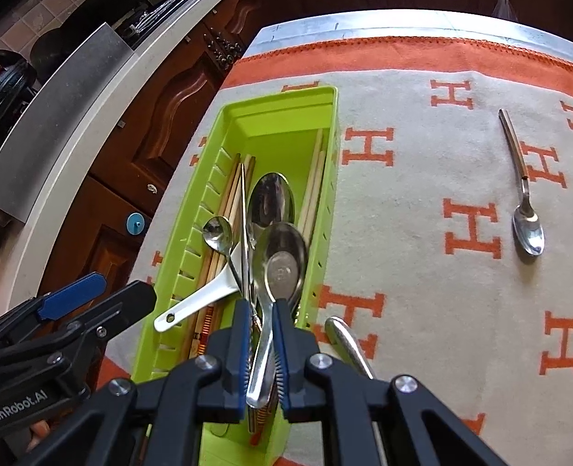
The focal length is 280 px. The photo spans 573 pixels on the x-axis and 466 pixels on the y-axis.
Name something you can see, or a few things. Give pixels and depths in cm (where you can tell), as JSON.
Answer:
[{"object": "spoon handle", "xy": [263, 370], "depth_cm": 15.0}, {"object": "teaspoon", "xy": [525, 212]}, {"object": "cloth", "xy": [417, 194], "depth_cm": 19.9}]

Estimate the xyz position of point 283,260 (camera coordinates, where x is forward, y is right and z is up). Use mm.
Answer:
(184, -2, -18)

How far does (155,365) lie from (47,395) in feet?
0.409

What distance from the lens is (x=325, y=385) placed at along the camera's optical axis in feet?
0.241

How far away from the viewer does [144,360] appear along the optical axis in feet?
0.562

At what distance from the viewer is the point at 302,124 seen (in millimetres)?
257

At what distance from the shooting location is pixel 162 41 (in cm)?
36.1

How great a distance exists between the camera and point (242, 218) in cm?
21.9

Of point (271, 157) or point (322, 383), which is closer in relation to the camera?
point (322, 383)

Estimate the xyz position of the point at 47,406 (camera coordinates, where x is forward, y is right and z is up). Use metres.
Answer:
(0.058, -0.084, -0.064)

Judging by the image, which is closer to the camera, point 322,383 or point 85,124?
point 322,383

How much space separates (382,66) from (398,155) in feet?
0.449

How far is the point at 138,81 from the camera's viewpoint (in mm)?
342

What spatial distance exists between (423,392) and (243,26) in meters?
0.794

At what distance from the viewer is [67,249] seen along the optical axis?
29.9 cm

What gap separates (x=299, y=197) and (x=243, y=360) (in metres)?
0.167

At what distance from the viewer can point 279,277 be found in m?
0.182

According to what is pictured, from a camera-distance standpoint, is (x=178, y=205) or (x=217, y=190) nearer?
(x=217, y=190)
